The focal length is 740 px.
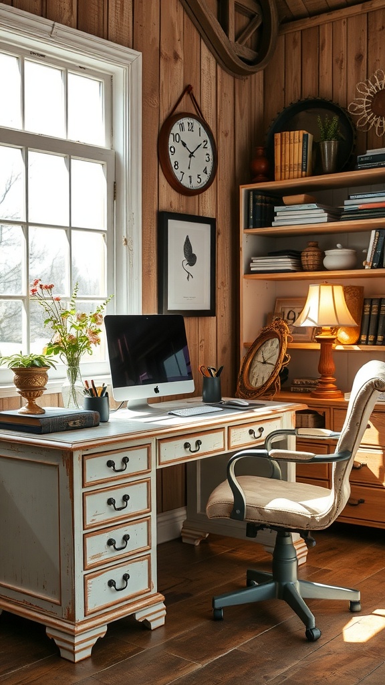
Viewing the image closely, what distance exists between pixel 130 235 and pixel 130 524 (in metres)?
1.52

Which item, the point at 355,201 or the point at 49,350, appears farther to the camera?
the point at 355,201

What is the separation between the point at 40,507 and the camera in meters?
2.59

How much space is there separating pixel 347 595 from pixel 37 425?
137 centimetres

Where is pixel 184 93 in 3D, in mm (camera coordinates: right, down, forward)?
(-44, -1317, 3930)

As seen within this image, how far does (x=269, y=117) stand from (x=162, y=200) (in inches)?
45.8

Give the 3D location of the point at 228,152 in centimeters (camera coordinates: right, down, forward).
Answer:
(21, -110, 430)

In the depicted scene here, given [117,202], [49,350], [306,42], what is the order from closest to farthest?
1. [49,350]
2. [117,202]
3. [306,42]

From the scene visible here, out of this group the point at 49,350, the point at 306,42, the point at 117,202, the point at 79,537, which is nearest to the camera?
the point at 79,537

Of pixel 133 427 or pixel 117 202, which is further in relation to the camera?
pixel 117 202

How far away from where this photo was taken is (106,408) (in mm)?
2943

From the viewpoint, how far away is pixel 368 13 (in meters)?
4.16

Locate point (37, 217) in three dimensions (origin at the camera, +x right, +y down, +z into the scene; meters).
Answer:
(-0.69, -0.56, 3.31)

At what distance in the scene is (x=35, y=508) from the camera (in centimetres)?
261

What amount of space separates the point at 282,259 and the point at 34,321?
1545 mm

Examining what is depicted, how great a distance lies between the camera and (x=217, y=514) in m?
2.78

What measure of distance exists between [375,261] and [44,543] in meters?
2.24

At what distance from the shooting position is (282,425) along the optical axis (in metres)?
3.49

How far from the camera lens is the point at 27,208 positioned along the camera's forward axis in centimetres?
326

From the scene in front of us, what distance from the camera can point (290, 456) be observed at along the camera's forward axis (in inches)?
106

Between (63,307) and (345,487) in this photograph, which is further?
(63,307)

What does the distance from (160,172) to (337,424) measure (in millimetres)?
1594

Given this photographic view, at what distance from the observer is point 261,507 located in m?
2.71
